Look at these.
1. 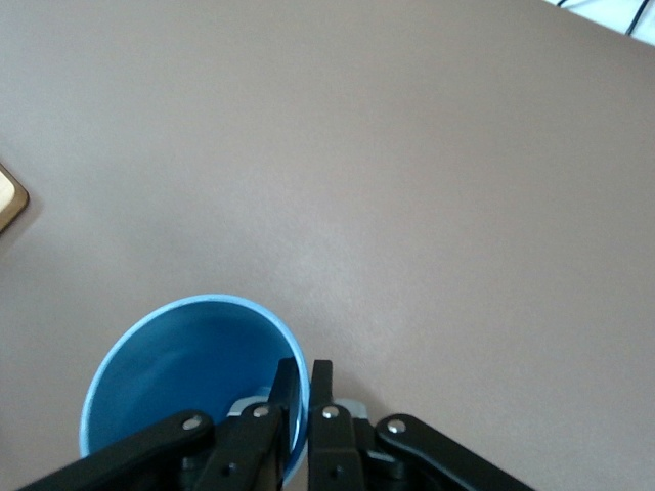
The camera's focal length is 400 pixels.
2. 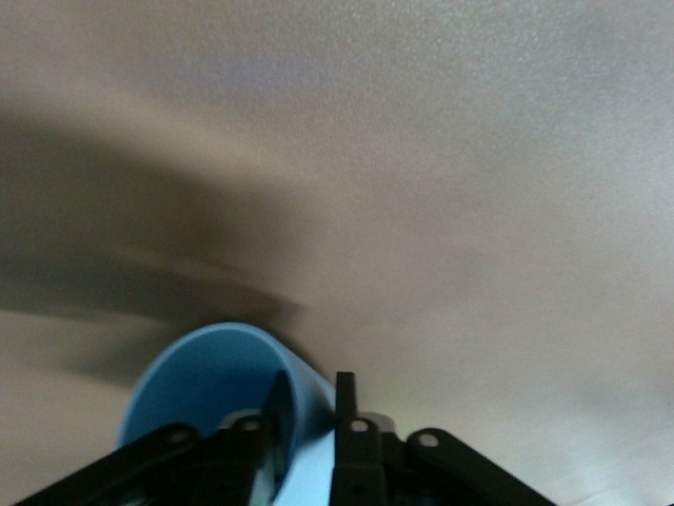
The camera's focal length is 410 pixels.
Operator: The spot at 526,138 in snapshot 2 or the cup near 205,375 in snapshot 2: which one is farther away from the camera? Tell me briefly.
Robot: The more distant is the cup near 205,375 in snapshot 2.
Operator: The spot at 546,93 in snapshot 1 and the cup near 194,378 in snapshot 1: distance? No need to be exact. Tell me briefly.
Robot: Estimated: 11 inches.
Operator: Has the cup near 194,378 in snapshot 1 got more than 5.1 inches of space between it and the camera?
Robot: yes
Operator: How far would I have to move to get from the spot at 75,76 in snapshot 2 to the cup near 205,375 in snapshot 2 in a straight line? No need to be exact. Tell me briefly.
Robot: 5 inches
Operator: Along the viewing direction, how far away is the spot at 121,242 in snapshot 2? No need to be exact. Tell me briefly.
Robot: Around 5 inches.
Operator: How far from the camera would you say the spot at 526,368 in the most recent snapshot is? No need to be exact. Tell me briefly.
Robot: 11 inches, roughly.
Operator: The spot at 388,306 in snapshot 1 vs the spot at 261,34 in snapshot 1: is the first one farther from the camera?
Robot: no
